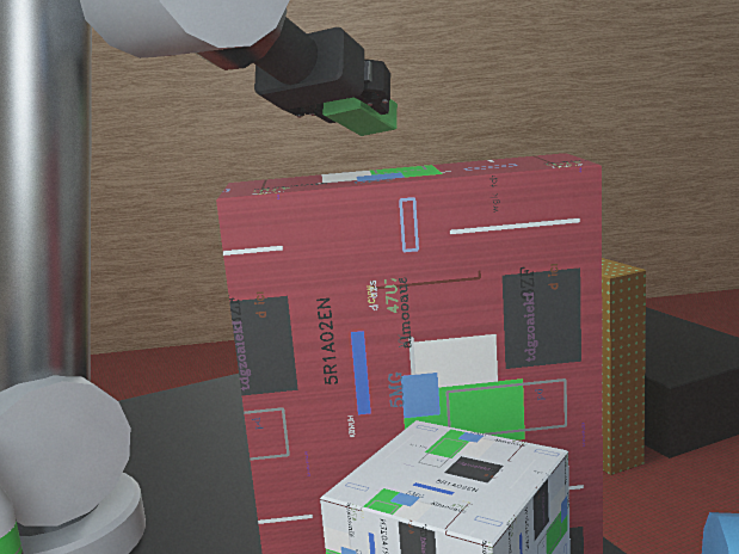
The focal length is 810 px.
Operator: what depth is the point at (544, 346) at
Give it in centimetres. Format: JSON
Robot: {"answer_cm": 44.4}
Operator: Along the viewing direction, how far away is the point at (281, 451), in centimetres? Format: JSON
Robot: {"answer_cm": 44.9}
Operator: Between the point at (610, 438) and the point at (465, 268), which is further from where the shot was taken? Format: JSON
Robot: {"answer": "point at (610, 438)"}
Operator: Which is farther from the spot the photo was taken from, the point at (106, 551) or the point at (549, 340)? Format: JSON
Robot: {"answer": "point at (106, 551)"}
